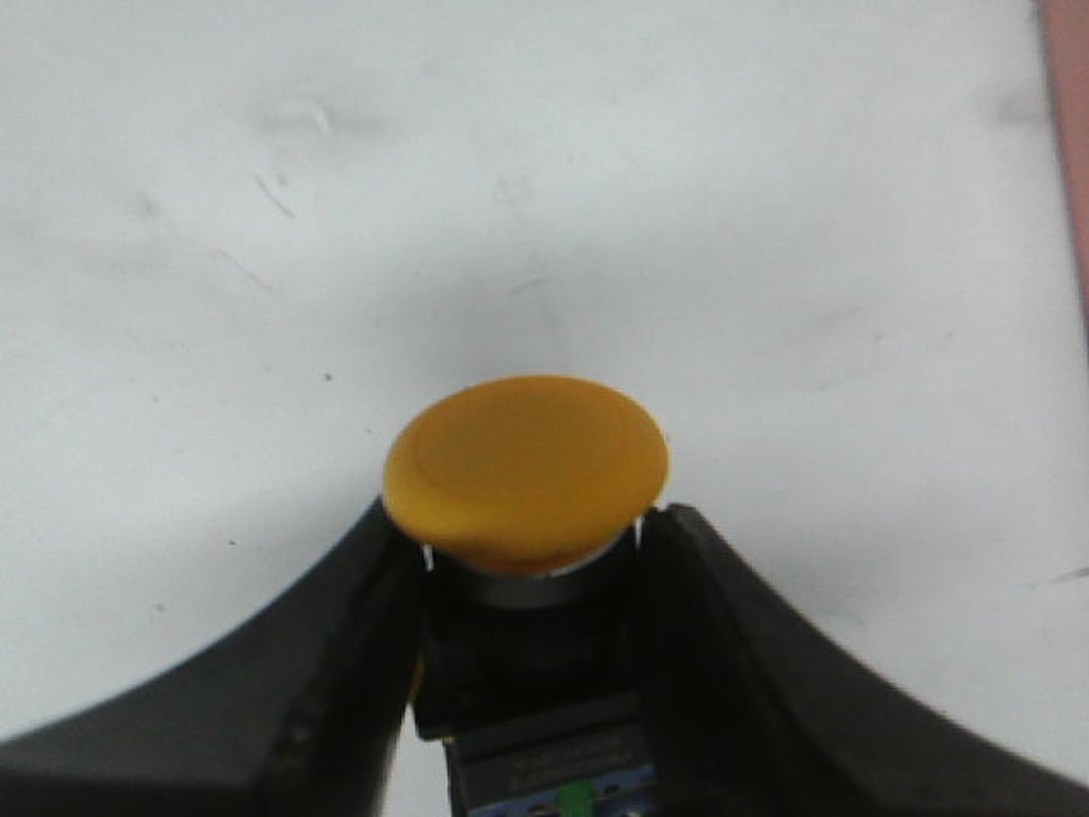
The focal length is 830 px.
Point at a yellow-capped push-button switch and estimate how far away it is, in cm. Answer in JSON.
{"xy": [519, 475], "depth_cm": 10.4}
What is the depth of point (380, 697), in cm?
9.1
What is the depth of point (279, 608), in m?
0.085
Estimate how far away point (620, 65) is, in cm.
20.3
